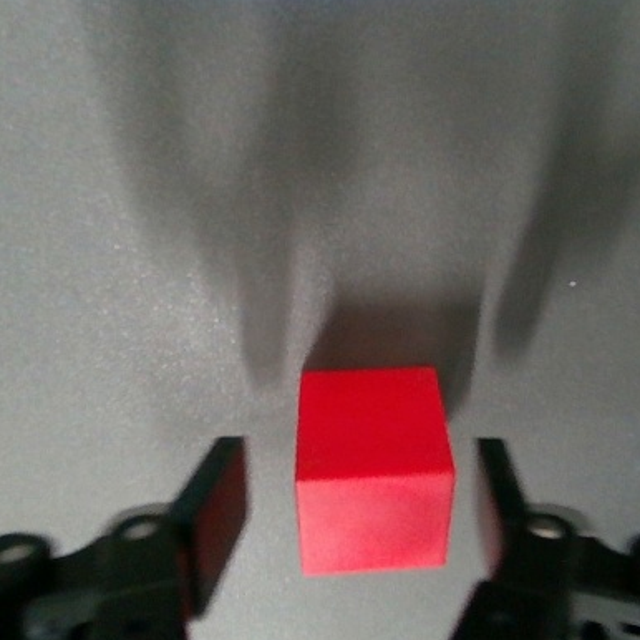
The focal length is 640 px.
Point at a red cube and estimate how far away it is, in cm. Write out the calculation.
Position in the image: (375, 466)
Opposite edges: (370, 371), (378, 569)
Size in pixels = √((378 − 370)² + (569 − 371)²) = 198 px
Physical size ≈ 4.8 cm
Depth = focal length × physical size ÷ size in pixels = 640 × 4.8 ÷ 198 = 15.5 cm
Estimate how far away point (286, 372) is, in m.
0.170
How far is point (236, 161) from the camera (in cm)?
13.8
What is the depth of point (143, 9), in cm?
12.1
